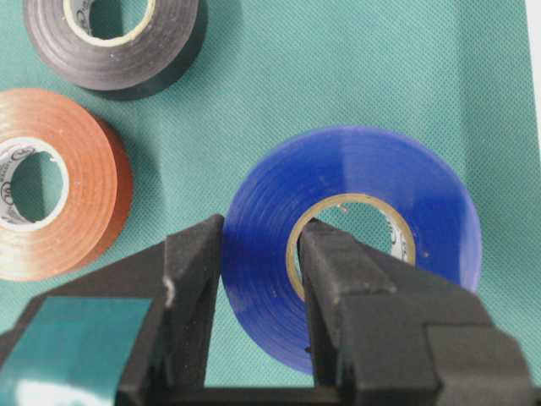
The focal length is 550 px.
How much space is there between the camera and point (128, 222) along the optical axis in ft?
0.742

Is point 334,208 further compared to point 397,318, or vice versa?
point 334,208

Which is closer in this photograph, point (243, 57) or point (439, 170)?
point (439, 170)

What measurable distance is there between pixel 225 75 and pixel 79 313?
160 mm

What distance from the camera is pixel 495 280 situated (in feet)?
0.694

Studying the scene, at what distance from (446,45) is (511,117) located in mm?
38

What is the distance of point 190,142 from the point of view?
22.5cm

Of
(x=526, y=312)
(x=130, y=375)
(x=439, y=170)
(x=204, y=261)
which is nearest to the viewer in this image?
(x=130, y=375)

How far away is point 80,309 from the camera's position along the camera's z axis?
8.4 centimetres

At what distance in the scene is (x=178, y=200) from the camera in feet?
0.736

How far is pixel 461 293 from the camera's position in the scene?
9.1 cm

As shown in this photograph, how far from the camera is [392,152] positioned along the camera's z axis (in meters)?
0.148

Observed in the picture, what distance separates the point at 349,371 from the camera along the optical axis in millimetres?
80

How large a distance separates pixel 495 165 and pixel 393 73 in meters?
0.054

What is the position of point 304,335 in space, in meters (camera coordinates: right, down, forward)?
(0.010, 0.035, 0.153)

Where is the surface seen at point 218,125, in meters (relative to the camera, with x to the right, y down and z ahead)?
(-0.020, -0.035, 0.224)

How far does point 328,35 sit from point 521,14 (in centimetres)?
7.5

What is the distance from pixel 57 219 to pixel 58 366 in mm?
145

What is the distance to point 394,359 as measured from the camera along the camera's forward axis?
0.078 m

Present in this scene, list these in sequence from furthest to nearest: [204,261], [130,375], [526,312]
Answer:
[526,312] > [204,261] > [130,375]

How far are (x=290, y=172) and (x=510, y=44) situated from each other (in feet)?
0.406

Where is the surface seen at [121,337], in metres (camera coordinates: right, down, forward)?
(-0.021, 0.018, 0.079)

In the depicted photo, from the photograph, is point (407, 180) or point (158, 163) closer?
point (407, 180)
